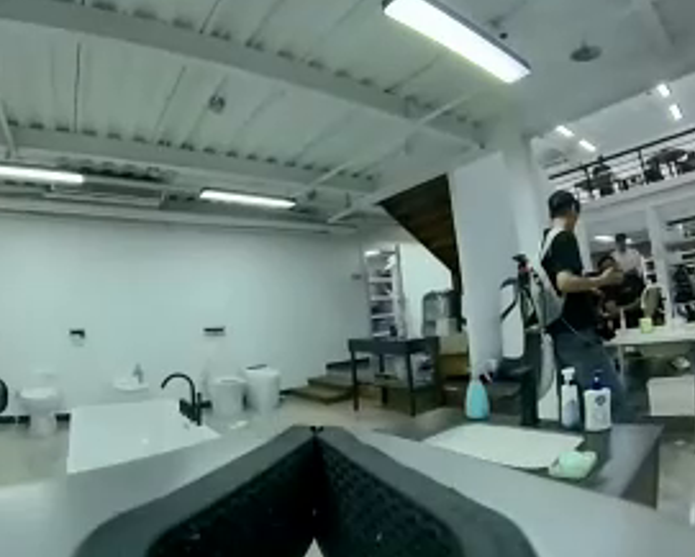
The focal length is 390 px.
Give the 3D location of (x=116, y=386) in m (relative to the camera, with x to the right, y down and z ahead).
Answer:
(-2.627, 1.292, 3.990)

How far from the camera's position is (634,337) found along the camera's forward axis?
8.311 feet

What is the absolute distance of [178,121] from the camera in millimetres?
3023

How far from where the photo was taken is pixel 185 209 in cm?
478.6

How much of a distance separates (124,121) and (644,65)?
14.085 ft

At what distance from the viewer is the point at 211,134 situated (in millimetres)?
3332

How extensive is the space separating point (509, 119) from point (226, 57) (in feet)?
8.616

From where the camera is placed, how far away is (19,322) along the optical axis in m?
3.673

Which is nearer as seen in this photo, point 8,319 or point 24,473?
point 24,473

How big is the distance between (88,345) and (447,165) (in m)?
4.714

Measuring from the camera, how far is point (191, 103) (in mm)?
2769

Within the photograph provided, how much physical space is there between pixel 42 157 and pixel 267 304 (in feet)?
11.564

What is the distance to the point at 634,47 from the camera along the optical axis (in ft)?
7.662

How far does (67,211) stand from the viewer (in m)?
3.784

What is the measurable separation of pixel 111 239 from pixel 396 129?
3712mm

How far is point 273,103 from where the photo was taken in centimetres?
294.4

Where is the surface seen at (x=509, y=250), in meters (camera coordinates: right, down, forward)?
(1.777, -0.290, 4.120)

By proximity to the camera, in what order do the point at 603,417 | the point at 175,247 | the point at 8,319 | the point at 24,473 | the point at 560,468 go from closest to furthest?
the point at 560,468
the point at 603,417
the point at 24,473
the point at 8,319
the point at 175,247

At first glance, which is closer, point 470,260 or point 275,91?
point 275,91

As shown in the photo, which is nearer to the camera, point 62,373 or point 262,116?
point 262,116

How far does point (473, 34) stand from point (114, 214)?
4243mm

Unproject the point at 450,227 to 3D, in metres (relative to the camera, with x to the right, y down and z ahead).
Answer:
(1.451, -0.709, 5.364)

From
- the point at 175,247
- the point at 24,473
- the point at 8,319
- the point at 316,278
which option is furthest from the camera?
the point at 316,278
